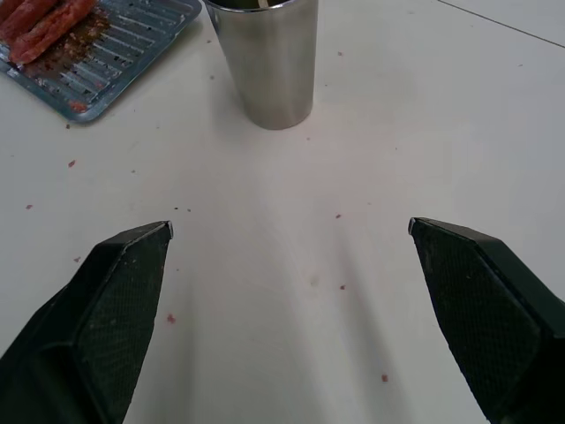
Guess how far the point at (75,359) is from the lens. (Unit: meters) 0.056 meters
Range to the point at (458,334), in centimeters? 7.7 centimeters
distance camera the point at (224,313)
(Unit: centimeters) 18.5 centimeters
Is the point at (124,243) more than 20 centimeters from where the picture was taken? no
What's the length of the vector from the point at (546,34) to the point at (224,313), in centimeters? 30.5 centimeters
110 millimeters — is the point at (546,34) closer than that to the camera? no
